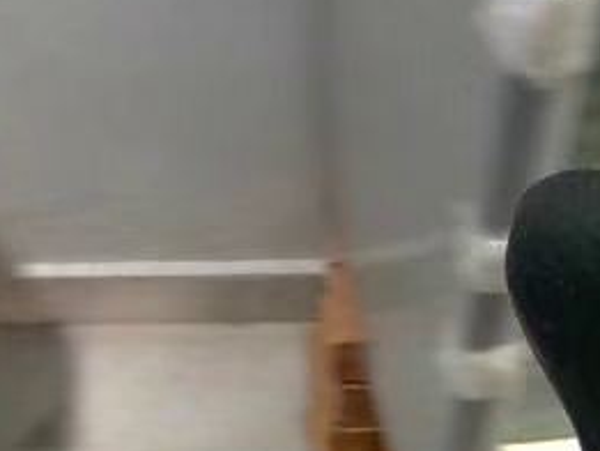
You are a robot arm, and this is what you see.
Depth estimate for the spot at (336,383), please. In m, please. 0.888
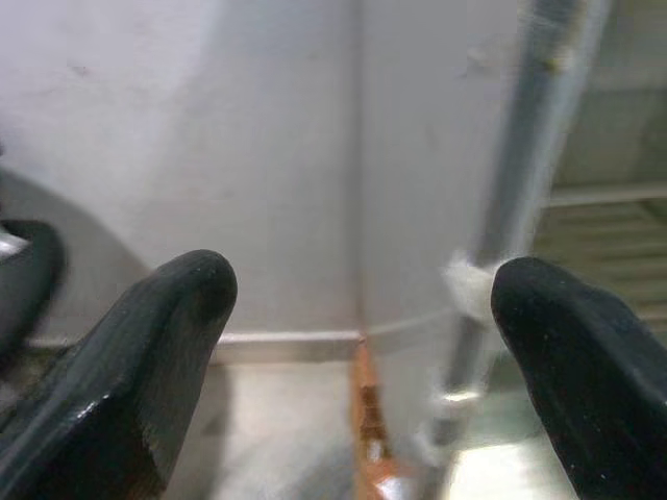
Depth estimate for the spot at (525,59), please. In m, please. 0.164
